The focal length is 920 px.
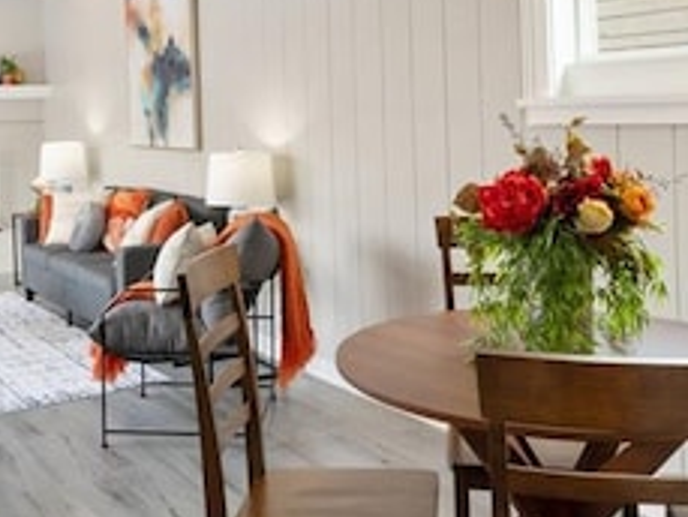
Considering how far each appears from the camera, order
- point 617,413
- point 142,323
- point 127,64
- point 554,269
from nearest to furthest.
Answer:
point 617,413, point 554,269, point 142,323, point 127,64

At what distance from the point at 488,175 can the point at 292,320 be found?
1267 mm

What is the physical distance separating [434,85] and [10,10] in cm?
577

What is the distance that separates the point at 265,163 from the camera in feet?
15.4

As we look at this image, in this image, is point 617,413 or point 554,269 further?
point 554,269

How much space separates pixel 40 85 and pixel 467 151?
568 cm

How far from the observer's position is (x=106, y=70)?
23.0 feet

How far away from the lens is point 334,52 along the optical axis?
4.39 m

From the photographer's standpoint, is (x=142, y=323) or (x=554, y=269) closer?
(x=554, y=269)

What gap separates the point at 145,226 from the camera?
516cm

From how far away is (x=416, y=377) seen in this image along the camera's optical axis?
75.0 inches

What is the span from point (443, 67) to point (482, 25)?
27 cm

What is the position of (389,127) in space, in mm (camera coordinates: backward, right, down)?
(-4092, 196, -597)

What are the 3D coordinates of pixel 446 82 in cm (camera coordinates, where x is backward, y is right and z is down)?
(-374, 41, -73)

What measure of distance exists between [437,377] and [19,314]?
4958mm

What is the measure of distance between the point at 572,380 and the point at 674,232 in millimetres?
1977

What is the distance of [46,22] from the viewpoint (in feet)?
26.9

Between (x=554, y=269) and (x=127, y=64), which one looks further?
(x=127, y=64)

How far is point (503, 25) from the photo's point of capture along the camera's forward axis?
11.3 feet

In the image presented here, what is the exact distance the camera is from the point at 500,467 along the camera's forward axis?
4.14ft

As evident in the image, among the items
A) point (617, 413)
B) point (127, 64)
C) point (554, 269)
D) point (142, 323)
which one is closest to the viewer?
point (617, 413)

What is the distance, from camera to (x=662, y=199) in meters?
3.01

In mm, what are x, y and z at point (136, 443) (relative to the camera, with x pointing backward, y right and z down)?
(-3810, -840, 718)
